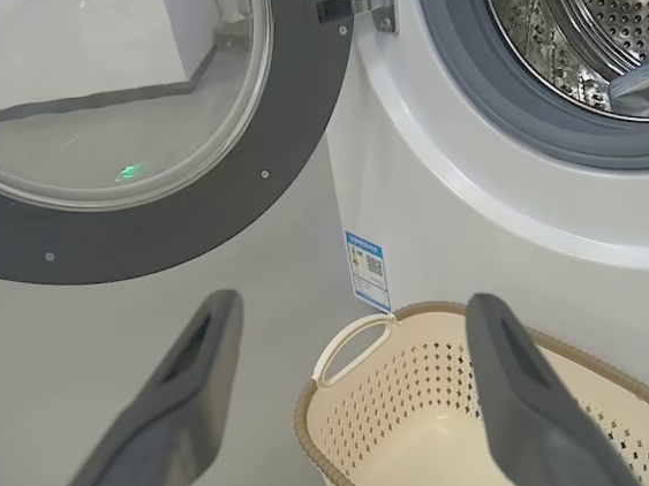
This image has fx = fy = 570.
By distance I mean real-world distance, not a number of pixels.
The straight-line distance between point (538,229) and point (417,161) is 13 cm.
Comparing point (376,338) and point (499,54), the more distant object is point (376,338).
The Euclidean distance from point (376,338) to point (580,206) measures 24 cm.
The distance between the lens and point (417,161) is 56 cm.
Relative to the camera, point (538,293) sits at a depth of 53 cm.
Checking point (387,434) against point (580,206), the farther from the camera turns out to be point (387,434).
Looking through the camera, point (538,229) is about 50 cm away.
